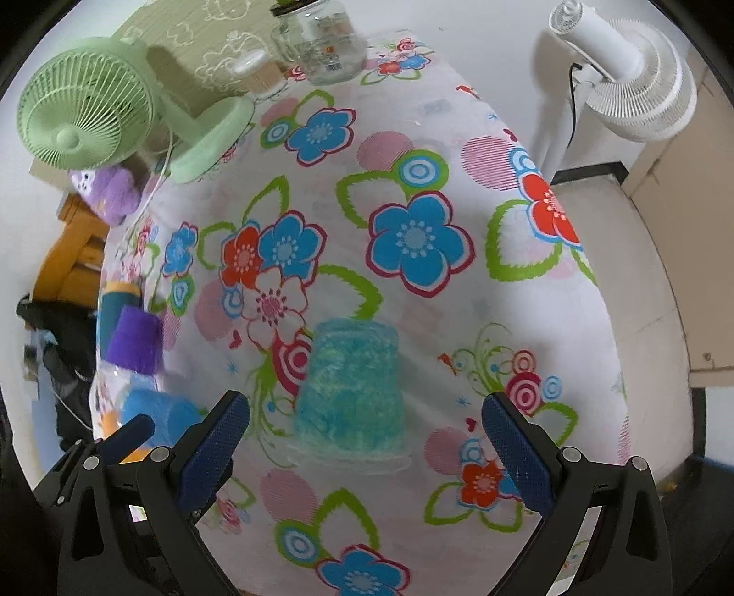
From the camera, how far is the spot at pixel (491,167)?
20.1 cm
In the actual world, the spot at pixel (491,167) is how far from the spot at pixel (487,189)?
2.6 cm
If I'm looking through this camera, how far away is the spot at pixel (175,515)?
4.2 cm
Range to the spot at pixel (127,355)?
22.9 cm
Estimate the camera's range to the spot at pixel (212,123).
31.6 cm
